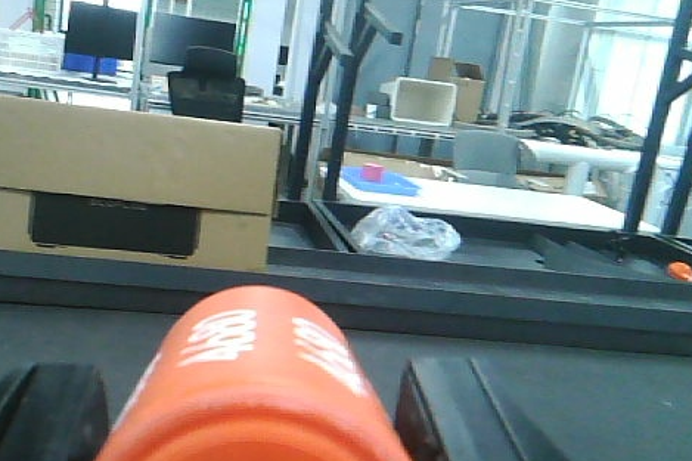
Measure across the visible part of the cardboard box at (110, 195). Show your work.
True span ≈ 20.2 cm
Endpoints: (103, 256), (120, 111)
Span in pixels = √((120 − 103)² + (256 − 111)²) = 146 px
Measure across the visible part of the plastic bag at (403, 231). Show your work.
True span ≈ 24.3 cm
Endpoints: (355, 225), (460, 239)
Span in pixels = √((460 − 355)² + (239 − 225)²) = 106 px
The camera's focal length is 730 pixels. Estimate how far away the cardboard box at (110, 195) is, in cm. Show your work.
Distance = focal length × true span ÷ span in pixels = 730 × 20.2 ÷ 146 = 101.0 cm
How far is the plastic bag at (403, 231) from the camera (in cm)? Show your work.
Distance = focal length × true span ÷ span in pixels = 730 × 24.3 ÷ 106 = 167.3 cm
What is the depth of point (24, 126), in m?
0.962
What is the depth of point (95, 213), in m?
0.997
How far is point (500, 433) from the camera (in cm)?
8.8
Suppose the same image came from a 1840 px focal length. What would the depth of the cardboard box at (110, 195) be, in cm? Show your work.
Distance = focal length × true span ÷ span in pixels = 1840 × 20.2 ÷ 146 = 254.6 cm
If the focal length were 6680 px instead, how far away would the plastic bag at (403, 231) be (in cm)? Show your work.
Distance = focal length × true span ÷ span in pixels = 6680 × 24.3 ÷ 106 = 1531.4 cm
